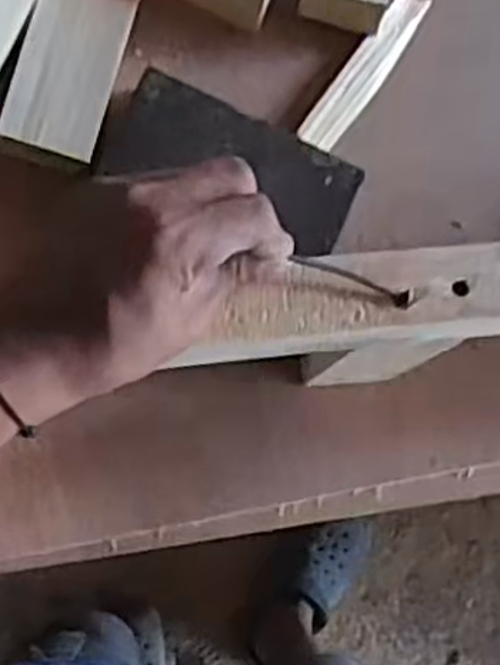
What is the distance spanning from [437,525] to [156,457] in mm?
929

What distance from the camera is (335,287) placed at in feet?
1.490

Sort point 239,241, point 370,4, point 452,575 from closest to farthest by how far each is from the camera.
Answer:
point 239,241 → point 370,4 → point 452,575

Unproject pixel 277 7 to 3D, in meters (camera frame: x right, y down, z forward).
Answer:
(0.018, -0.217, 0.684)

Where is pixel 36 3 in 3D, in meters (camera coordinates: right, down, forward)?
(-0.138, -0.208, 0.642)

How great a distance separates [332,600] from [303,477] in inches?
30.38

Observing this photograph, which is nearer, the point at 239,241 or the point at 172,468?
the point at 239,241

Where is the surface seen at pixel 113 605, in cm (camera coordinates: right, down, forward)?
(-19.8, 39.5, 133.0)

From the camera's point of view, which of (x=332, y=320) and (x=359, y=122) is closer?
(x=332, y=320)

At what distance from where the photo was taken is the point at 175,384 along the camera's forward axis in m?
0.637

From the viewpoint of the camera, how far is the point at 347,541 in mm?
1388

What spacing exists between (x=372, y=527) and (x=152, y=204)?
113.9cm

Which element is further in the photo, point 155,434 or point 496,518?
point 496,518

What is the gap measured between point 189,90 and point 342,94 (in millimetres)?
113

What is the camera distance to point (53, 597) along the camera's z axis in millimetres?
1345

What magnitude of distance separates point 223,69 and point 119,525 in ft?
1.058

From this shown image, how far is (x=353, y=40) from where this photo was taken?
69.7cm

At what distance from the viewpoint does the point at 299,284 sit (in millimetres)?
451

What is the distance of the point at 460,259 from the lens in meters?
0.468

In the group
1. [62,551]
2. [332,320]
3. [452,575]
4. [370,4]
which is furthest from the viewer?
[452,575]

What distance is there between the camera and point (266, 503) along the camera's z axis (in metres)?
0.635

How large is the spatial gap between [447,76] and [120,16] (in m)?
0.238

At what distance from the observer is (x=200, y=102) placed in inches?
25.53
